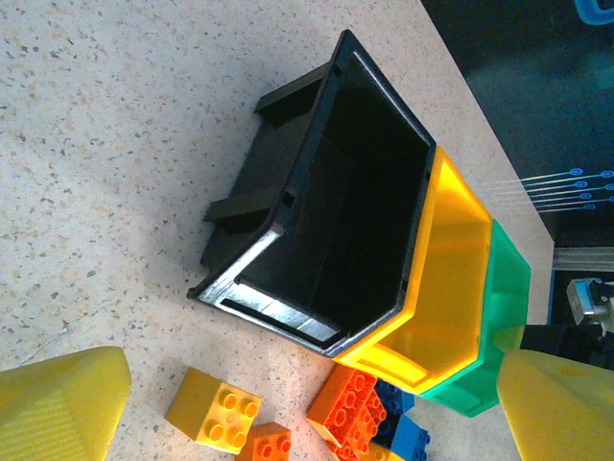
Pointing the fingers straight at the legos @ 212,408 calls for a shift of 5.3 cm left and 10.1 cm down.
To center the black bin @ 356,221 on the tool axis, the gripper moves 3.6 cm right and 6.2 cm down.
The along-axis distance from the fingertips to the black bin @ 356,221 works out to 21.3 cm.
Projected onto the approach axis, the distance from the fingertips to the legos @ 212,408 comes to 6.4 cm.
